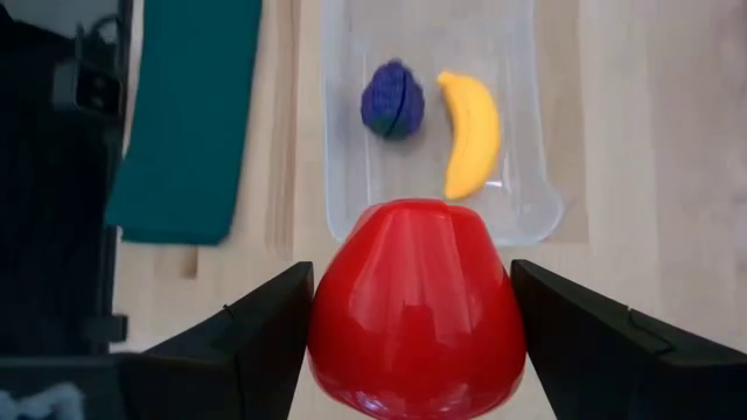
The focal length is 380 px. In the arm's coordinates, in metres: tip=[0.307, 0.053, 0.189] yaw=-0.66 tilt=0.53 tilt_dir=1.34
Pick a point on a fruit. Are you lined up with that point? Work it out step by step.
Fruit: pixel (416, 306)
Going straight down, the gripper lands at: (412, 276)
Error right in the image ~ 0.005 m
Error up in the image ~ -0.005 m
Image right, in the arm's axes = (cos(yaw), sin(yaw)) = (cos(-0.66), sin(-0.66)) = (0.790, -0.613)
Image up, in the arm's axes = (-sin(yaw), cos(yaw)) = (0.613, 0.790)
Move = error right * image right + error up * image up = 0.005 * (0.790, -0.613) + (-0.005) * (0.613, 0.790) = (0.001, -0.007) m
New position = tip + move = (0.307, 0.053) + (0.001, -0.007) = (0.308, 0.046) m
Length of the move = sqrt(0.001**2 + (-0.007)**2) = 0.007 m
Lined up (within 0.02 m)? 0.007 < 0.02, so yes
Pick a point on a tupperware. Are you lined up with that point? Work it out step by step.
Tupperware: pixel (339, 186)
Going straight down, the gripper lands at: (412, 276)
Error right in the image ~ -0.089 m
Error up in the image ~ 0.065 m
Image right, in the arm's axes = (cos(yaw), sin(yaw)) = (cos(-0.66), sin(-0.66)) = (0.790, -0.613)
Image up, in the arm's axes = (-sin(yaw), cos(yaw)) = (0.613, 0.790)
Move = error right * image right + error up * image up = -0.089 * (0.790, -0.613) + 0.065 * (0.613, 0.790) = (-0.030, 0.106) m
New position = tip + move = (0.307, 0.053) + (-0.030, 0.106) = (0.277, 0.159) m
Length of the move = sqrt((-0.030)**2 + 0.106**2) = 0.110 m
Lined up (within 0.02 m)? 0.110 >= 0.02, so no
